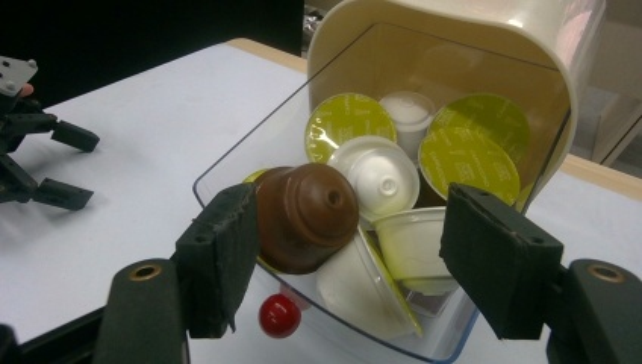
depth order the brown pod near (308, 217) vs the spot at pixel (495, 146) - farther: The spot at pixel (495, 146)
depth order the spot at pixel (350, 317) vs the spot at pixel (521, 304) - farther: The spot at pixel (350, 317)
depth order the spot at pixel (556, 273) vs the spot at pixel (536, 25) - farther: The spot at pixel (536, 25)
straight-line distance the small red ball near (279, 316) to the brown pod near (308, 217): 40 mm
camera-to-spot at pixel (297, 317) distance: 131 mm
